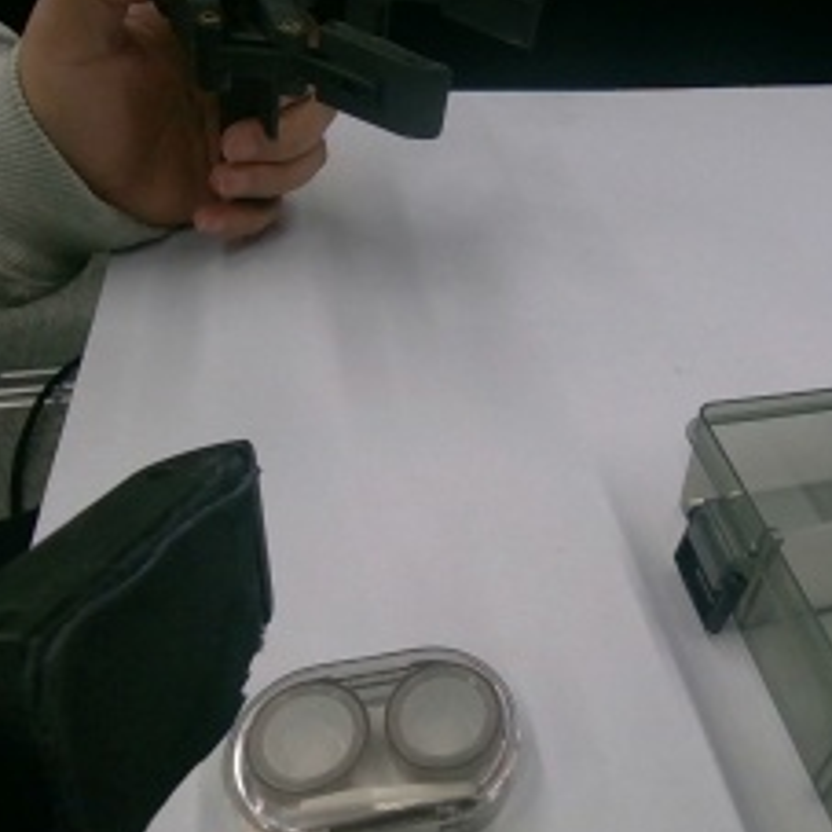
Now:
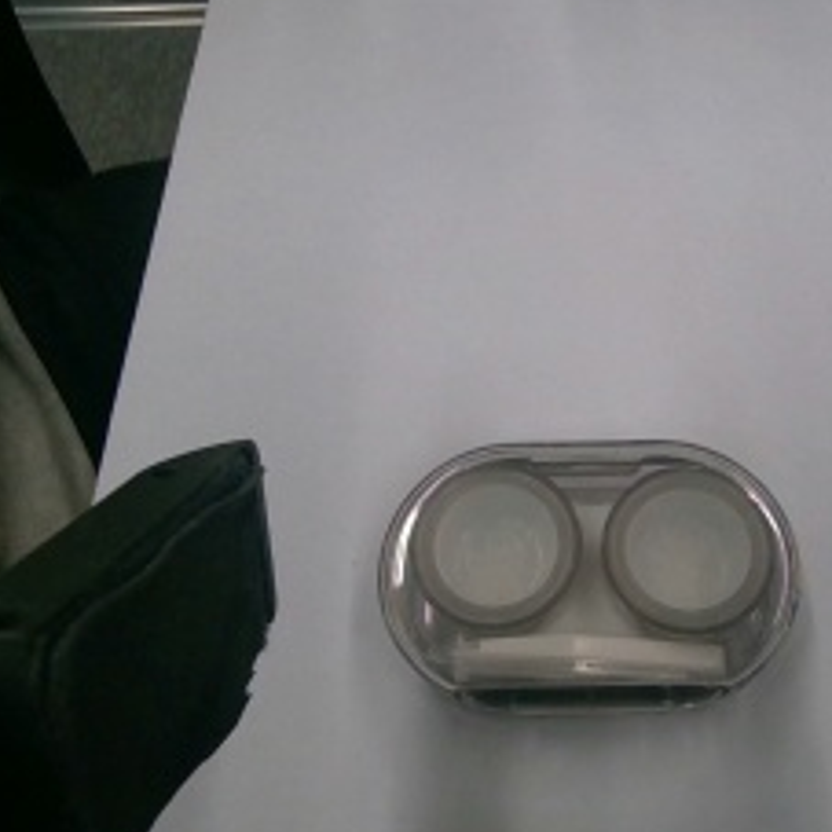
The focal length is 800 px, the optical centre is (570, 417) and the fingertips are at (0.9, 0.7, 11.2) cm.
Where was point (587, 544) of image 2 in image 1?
[374, 725]
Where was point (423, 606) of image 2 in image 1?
[258, 788]
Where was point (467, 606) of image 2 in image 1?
[290, 781]
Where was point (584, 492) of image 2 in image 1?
[370, 693]
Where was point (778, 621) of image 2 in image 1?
[508, 743]
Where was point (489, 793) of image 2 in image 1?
out of view
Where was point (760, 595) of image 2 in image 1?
[495, 732]
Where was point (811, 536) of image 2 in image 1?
[536, 704]
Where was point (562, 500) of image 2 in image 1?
[354, 698]
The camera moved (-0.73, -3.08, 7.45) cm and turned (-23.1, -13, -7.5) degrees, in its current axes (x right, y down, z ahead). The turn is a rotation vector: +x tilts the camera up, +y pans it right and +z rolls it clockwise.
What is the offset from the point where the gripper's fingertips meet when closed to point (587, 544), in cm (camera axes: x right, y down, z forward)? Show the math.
Match in image 1: (374, 725)
Lens distortion: small
Without the rotation = (374, 725) rotated by (23.1, 13, 7.5) degrees = (553, 370)
Disparity in y = 370 − 544 = -174 px
Pixels from centre = 370 − 417 = -47 px
Depth = (focal length × move down − pixels from centre × move ahead) / disparity = (800 × (-3.08) − (-47) × 7.45) / (-174) = (-2464 − (-350.15)) / (-174) = -2113.85 / (-174) = 12.1 cm
Right of the camera = (x − centre x) × depth / focal length = (587 − 570) × 12.1 / 800 = 0.3 cm
Down from the camera = (y − centre y) × depth / focal length = (544 − 417) × 12.1 / 800 = 1.9 cm
From the fingertips = (right, down, depth) − fingertips = (0.3, 1.9, 12.1) − (0.9, 0.7, 11.2) = (-0.6, 1.2, 0.9) cm
If I closed now, would that point be between the fingertips? maybe
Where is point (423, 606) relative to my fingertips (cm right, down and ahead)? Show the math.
Match in image 1: (258, 788)
Lens distortion: small
Without the rotation = (258, 788) rotated by (23.1, 13, 7.5) degrees = (452, 405)
Disparity in y = 405 − 606 = -201 px
Pixels from centre = 405 − 417 = -12 px
Depth = (focal length × move down − pixels from centre × move ahead) / disparity = (800 × (-3.08) − (-12) × 7.45) / (-201) = (-2464 − (-89.4)) / (-201) = -2374.6 / (-201) = 11.8 cm
Right of the camera = (x − centre x) × depth / focal length = (423 − 570) × 11.8 / 800 = -2.2 cm
Down from the camera = (y − centre y) × depth / focal length = (606 − 417) × 11.8 / 800 = 2.8 cm
From the fingertips = (right, down, depth) − fingertips = (-2.2, 2.8, 11.8) − (0.9, 0.7, 11.2) = (-3.1, 2.1, 0.6) cm
If I closed now, would that point be between the fingertips? no
